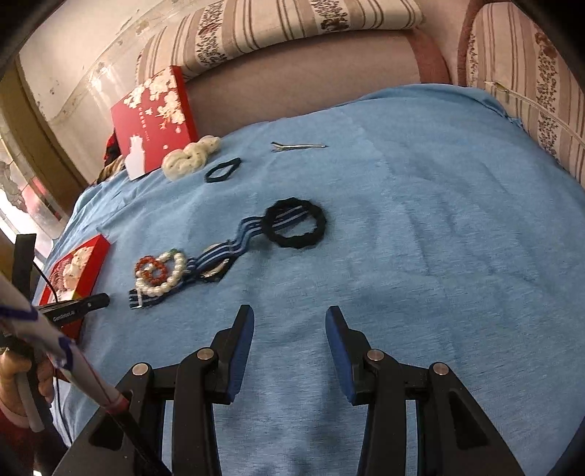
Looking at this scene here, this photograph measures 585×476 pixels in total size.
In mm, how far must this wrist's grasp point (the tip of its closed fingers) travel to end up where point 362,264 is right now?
66

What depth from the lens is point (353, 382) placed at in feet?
0.212

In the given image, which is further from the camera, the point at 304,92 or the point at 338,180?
the point at 304,92

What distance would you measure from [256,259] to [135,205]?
1.012 ft

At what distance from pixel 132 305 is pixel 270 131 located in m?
0.359

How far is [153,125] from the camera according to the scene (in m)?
0.395

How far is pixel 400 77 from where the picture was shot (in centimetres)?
34.1

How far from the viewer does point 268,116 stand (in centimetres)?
45.7

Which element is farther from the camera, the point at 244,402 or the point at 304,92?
the point at 304,92

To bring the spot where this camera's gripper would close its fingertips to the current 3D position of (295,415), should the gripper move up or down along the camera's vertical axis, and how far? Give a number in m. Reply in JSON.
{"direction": "down", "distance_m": 0.061}

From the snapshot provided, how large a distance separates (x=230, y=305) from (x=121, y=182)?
0.620 meters

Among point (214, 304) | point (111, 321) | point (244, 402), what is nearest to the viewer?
point (244, 402)

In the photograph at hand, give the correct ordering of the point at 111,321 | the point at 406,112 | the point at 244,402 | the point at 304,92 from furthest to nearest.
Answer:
the point at 304,92 → the point at 406,112 → the point at 111,321 → the point at 244,402

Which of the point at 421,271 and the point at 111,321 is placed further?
the point at 111,321

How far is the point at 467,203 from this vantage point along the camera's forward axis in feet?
0.499

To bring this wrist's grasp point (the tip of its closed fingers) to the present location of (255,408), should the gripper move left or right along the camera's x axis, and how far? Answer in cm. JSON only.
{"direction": "left", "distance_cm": 2.2}

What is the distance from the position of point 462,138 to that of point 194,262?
0.365 m

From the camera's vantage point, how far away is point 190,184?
31.4cm

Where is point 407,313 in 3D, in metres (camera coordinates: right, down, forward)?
(0.075, 0.040, 0.125)

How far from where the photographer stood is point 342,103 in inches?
16.12

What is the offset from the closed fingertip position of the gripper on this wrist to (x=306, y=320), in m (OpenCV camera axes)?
(0.011, 0.010, 0.018)

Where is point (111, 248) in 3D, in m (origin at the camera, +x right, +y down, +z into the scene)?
(-0.309, -0.004, 0.301)

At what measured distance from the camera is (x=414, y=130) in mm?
245

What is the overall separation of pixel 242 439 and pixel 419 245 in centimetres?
18.4

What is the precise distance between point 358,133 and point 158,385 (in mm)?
340

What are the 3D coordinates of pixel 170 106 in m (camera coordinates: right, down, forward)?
(-0.262, -0.320, 0.370)

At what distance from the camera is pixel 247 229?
19.4 centimetres
